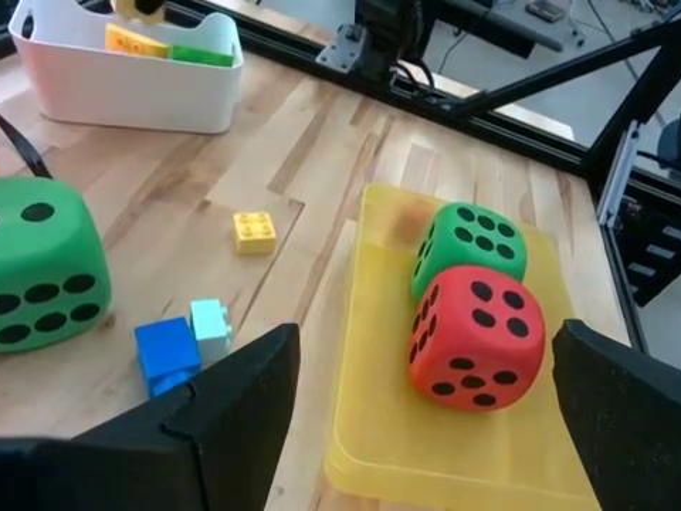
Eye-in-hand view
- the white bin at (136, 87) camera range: 46.0 centimeters
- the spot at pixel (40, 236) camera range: 27.6 centimeters
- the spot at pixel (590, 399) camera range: 8.2 centimeters
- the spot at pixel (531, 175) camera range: 64.1 centimeters
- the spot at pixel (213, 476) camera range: 6.6 centimeters
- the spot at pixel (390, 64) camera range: 65.6 centimeters
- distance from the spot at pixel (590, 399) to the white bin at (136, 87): 48.7 centimeters
